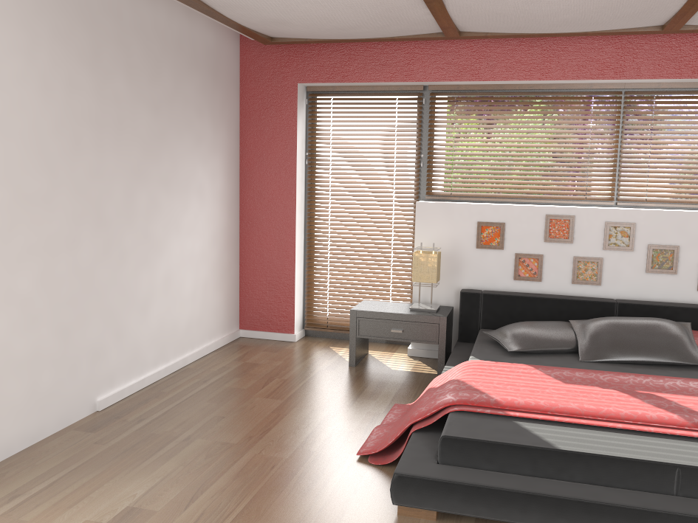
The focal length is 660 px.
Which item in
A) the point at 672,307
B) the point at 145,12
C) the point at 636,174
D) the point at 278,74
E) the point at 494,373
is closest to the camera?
the point at 494,373

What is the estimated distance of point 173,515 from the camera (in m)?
2.65

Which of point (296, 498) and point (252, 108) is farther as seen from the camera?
point (252, 108)

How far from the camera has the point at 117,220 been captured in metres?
3.88

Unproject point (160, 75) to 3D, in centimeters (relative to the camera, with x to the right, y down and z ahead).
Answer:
(-121, -119, 423)

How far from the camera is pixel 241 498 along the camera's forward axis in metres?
2.80

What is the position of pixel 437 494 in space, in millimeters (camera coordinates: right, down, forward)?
(353, 930, 2601)

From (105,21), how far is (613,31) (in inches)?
124

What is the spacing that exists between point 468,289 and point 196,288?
2003 mm

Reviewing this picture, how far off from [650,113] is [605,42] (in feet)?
2.02

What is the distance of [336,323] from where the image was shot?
5544 mm

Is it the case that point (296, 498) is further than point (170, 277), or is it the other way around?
point (170, 277)

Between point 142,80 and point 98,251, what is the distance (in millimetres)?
1113

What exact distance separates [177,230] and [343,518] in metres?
2.54

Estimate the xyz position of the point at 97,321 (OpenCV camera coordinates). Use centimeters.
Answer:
(-143, 34, 375)

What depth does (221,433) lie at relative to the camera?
11.5 ft

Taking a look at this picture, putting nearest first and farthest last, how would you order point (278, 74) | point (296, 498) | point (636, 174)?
point (296, 498)
point (636, 174)
point (278, 74)

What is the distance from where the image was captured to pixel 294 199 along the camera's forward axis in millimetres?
5325

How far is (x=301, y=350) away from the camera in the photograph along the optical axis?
17.0ft

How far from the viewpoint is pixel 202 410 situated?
3.83 m

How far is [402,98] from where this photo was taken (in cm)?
518

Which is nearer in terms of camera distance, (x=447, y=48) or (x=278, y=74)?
(x=447, y=48)

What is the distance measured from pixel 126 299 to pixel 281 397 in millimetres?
1123
